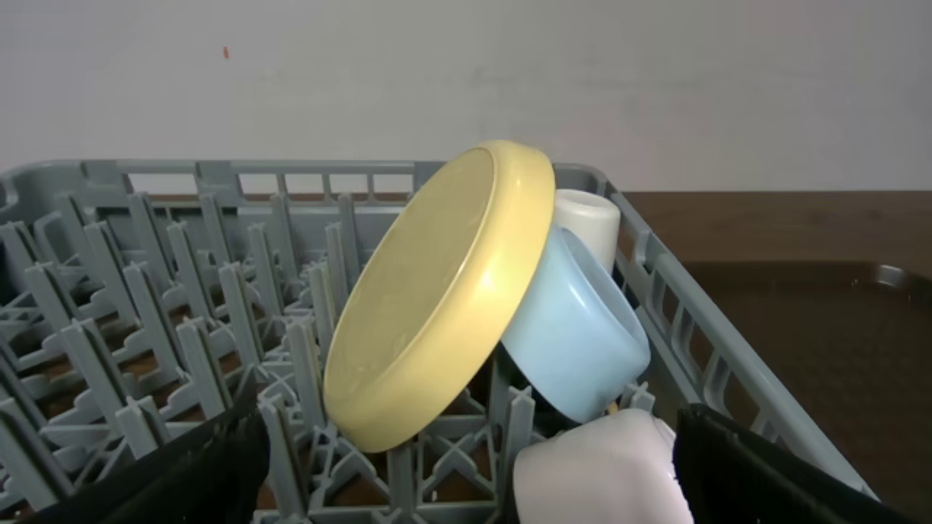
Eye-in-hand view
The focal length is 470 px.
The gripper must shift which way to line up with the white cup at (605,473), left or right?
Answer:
Right, judging by the image.
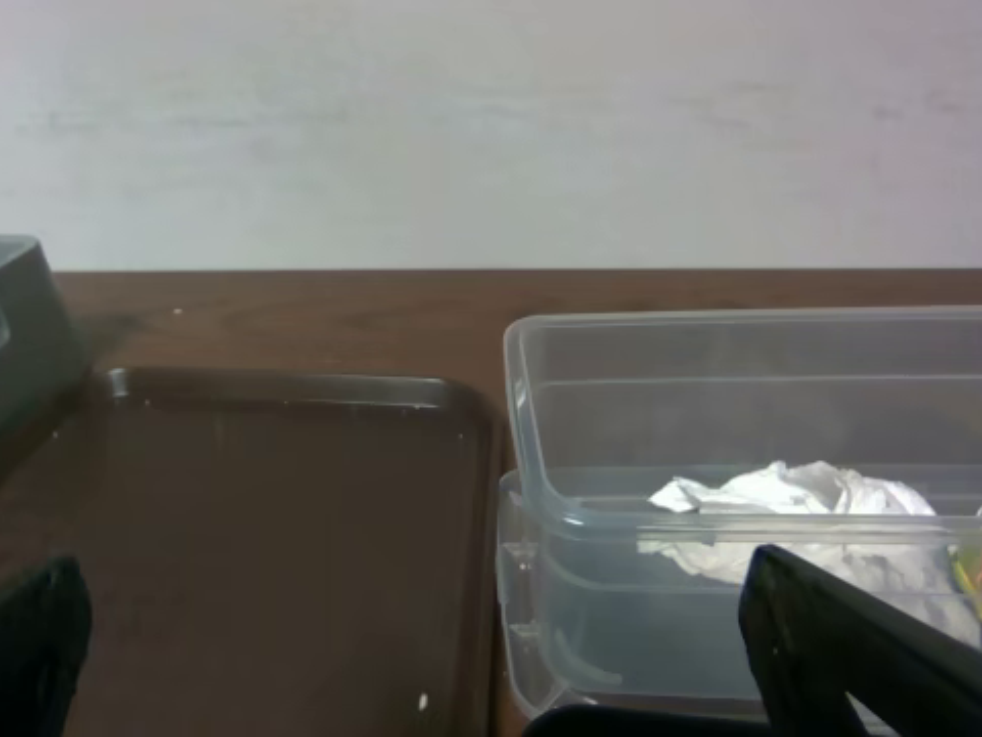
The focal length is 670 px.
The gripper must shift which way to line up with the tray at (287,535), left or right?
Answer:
Left, judging by the image.
